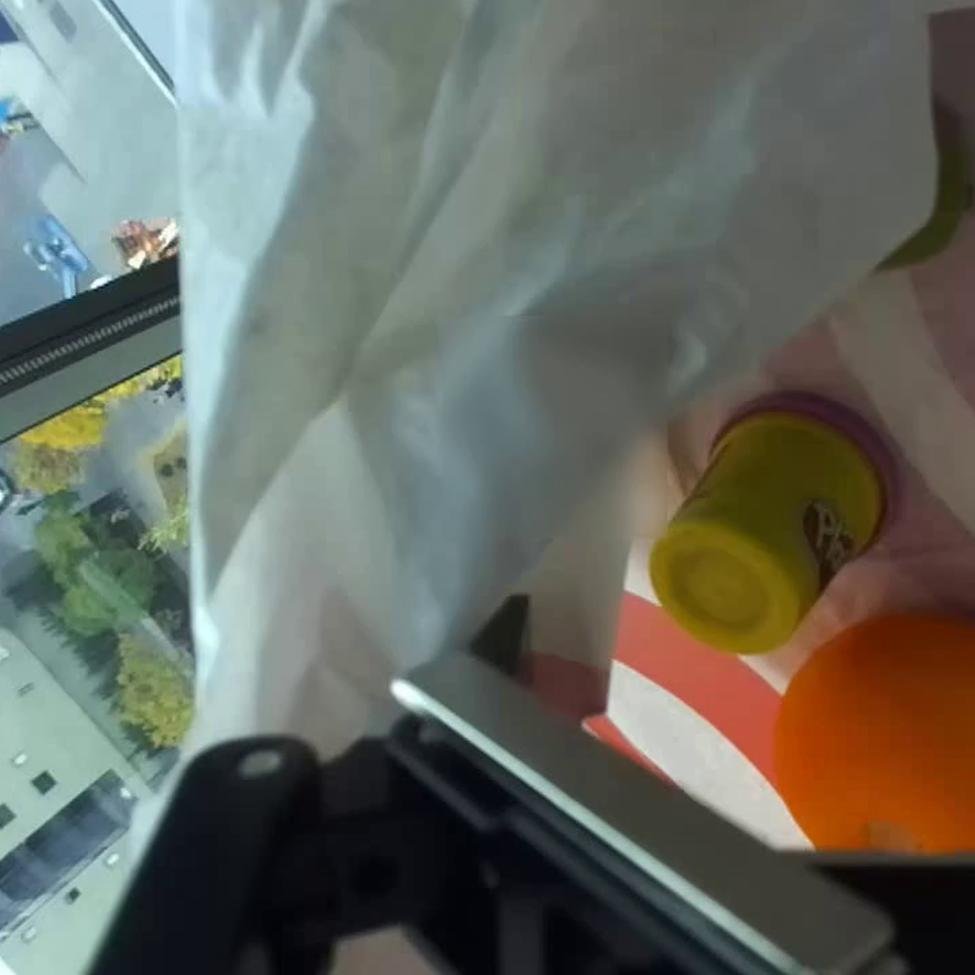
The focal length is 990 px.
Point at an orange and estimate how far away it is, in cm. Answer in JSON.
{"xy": [929, 767], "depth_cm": 23.1}
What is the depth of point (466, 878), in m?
0.11
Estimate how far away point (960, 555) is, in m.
0.25
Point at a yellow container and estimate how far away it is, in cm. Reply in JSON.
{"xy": [779, 516], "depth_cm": 22.4}
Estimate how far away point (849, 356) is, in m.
0.24
